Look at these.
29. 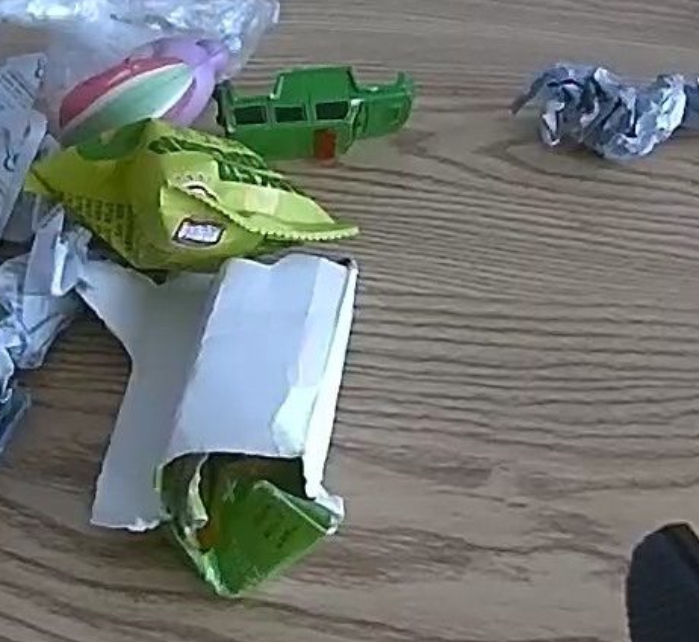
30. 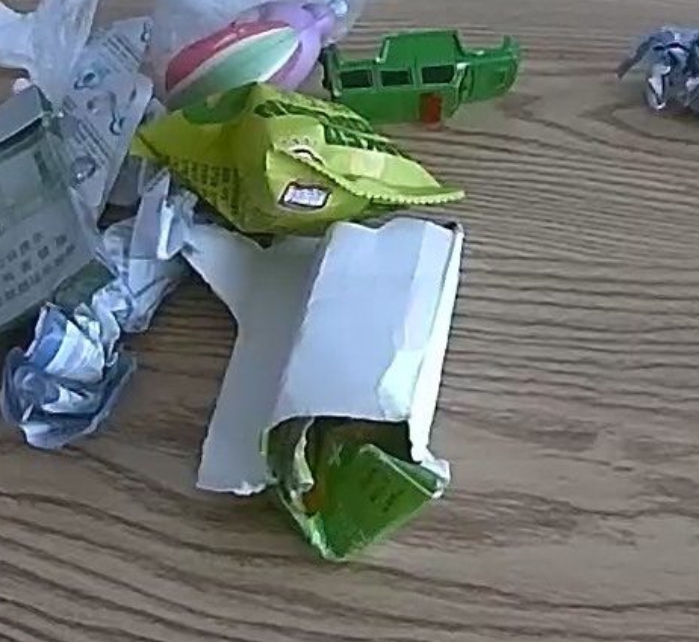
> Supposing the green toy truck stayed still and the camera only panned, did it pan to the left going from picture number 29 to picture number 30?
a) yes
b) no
a)
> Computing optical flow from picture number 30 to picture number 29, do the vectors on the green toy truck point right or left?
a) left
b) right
a)
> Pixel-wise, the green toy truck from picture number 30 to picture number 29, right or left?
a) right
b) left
b)
